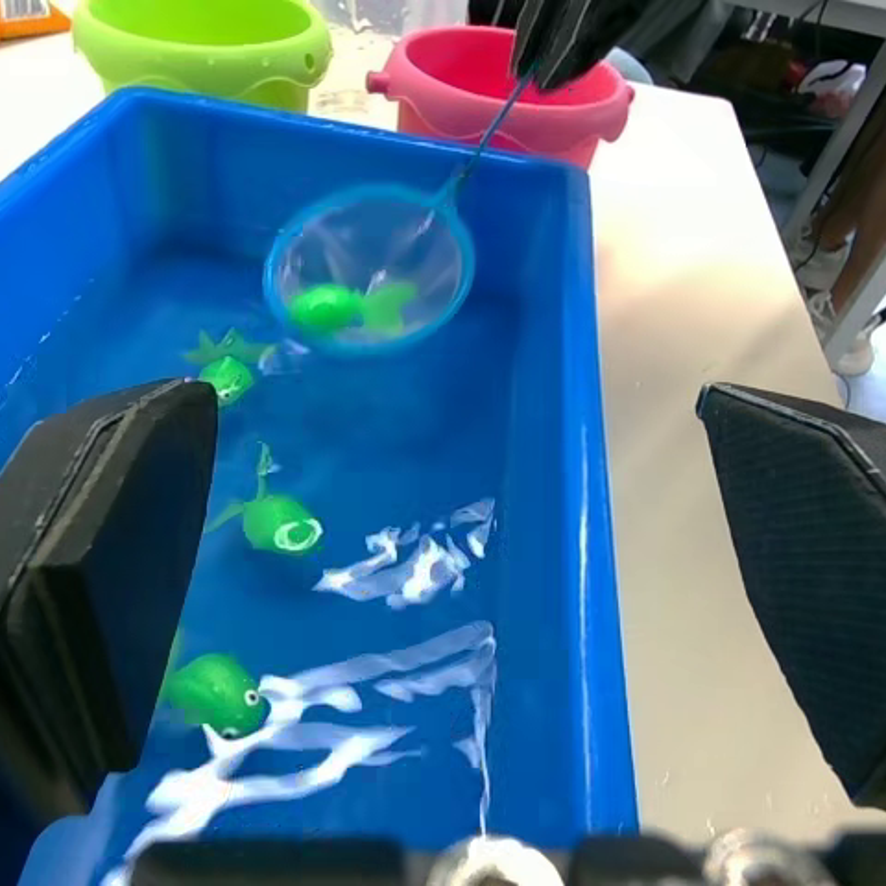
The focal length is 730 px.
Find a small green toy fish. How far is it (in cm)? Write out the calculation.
Location: (213, 691)
Edge pixels: (188, 663), (248, 734)
Apparent size = √((248 − 188)² + (734 − 663)²) = 93 px
Actual size ≈ 2.2 cm
Distance = focal length × actual size / apparent size = 730 × 2.2 / 93 = 17.3 cm
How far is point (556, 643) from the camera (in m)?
0.151
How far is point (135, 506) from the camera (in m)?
0.067
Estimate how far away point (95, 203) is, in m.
0.270
